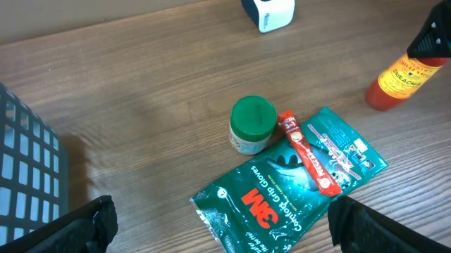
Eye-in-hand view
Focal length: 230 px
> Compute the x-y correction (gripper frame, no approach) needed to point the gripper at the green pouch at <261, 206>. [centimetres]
It's 5.1 cm right and 17.9 cm down.
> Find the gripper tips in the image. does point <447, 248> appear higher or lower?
In the image, point <447, 248> appears lower than the gripper tips.
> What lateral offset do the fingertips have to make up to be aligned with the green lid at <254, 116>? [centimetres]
Best guess: 4.1 cm right.
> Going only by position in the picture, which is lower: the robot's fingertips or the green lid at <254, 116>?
In the picture, the robot's fingertips appear lower than the green lid at <254, 116>.
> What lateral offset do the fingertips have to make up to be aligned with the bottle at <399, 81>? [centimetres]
Best guess: 27.5 cm right.
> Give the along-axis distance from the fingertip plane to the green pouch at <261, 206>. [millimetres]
The green pouch at <261, 206>: 178 mm.
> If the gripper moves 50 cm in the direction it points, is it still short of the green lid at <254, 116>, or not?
no
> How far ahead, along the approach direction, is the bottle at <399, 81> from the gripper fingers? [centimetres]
Approx. 28.4 cm.
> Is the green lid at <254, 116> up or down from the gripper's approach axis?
Move down.
